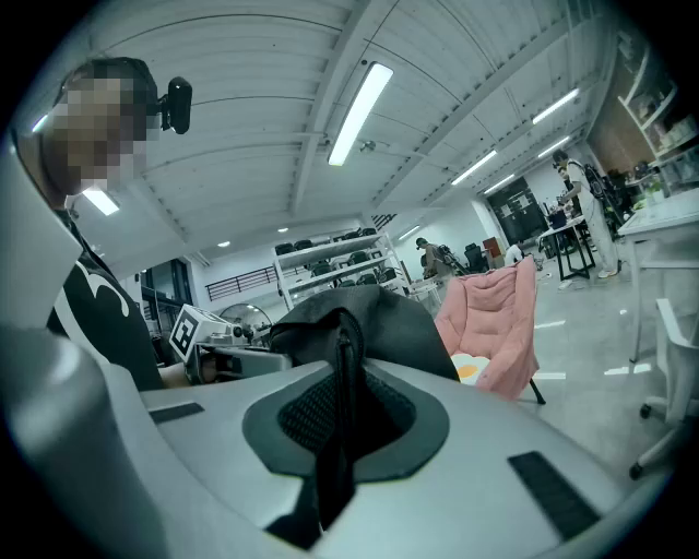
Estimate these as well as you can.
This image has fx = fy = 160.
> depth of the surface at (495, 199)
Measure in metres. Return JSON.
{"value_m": 4.85}
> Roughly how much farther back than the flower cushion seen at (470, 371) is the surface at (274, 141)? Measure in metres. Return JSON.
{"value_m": 0.79}
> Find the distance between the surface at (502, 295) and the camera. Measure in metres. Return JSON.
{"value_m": 0.76}
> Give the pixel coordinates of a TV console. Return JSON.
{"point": null}
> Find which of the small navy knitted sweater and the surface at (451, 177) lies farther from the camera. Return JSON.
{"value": null}
